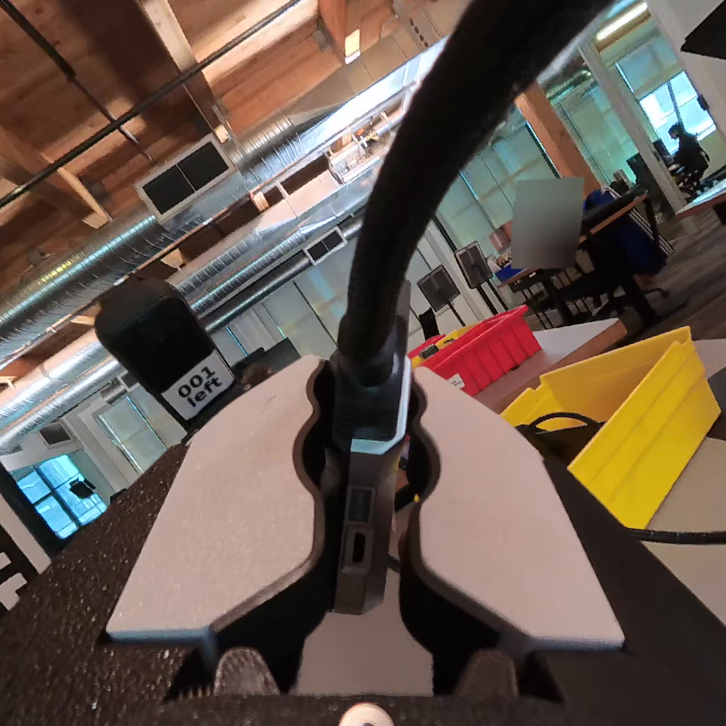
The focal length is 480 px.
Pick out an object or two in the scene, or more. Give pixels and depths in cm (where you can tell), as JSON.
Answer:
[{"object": "red bin", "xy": [479, 354], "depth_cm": 103.7}, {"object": "thick black braided cable", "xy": [479, 75]}, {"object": "yellow bin", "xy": [628, 423], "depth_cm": 42.9}]

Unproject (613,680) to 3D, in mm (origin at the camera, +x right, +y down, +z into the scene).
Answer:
(31, 39, 55)

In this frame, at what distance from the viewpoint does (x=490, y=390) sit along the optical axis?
3.253ft

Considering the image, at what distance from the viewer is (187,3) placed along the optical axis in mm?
3283

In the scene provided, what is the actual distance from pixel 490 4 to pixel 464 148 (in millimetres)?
14

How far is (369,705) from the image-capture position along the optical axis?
49 mm

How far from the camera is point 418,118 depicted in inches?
2.41

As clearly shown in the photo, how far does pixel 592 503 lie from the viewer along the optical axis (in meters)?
0.082

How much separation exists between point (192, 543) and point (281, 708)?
0.031 m

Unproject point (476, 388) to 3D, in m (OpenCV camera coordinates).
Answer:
(0.250, 0.062, 1.042)

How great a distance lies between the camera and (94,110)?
11.638 ft

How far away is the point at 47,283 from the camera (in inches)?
143.13

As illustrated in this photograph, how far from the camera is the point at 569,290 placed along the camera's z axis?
4.005 metres
